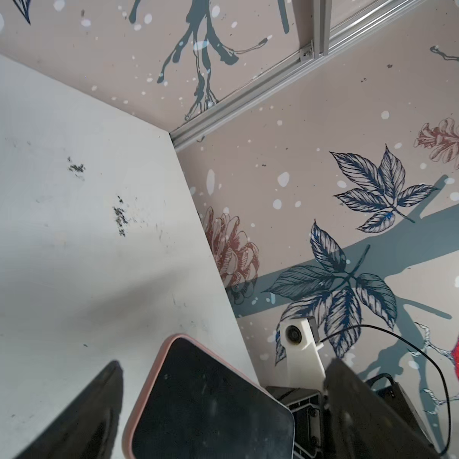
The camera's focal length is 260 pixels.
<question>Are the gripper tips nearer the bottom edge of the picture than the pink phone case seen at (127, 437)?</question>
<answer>No.</answer>
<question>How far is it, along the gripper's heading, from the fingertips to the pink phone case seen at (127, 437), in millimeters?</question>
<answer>Approx. 13 millimeters.</answer>
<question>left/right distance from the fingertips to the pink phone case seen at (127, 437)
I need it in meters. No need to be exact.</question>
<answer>Left: 0.05 meters.</answer>
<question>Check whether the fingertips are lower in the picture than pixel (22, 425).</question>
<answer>No.</answer>
